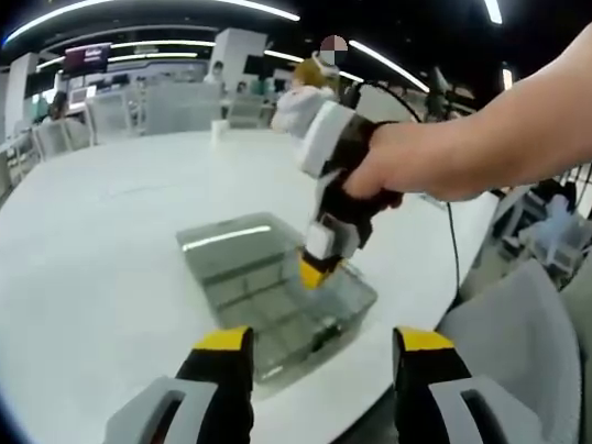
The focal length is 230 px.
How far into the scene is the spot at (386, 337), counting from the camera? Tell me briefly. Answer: Depth: 24.3 centimetres.
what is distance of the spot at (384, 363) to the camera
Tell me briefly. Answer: Roughly 21.1 centimetres.
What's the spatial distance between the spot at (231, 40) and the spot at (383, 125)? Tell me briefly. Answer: roughly 493.1 centimetres
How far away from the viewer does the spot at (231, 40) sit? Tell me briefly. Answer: Its depth is about 339.8 centimetres.
